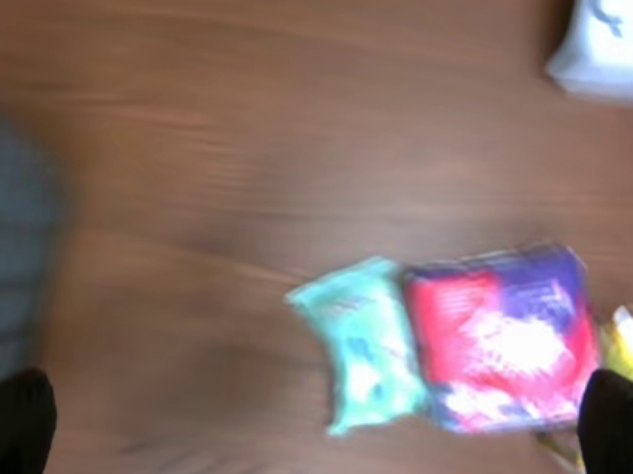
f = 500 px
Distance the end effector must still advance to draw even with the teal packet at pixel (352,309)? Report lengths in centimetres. 25.9 cm.
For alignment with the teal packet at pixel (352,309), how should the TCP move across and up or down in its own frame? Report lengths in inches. Right: 1.4 in; down: 6.6 in.
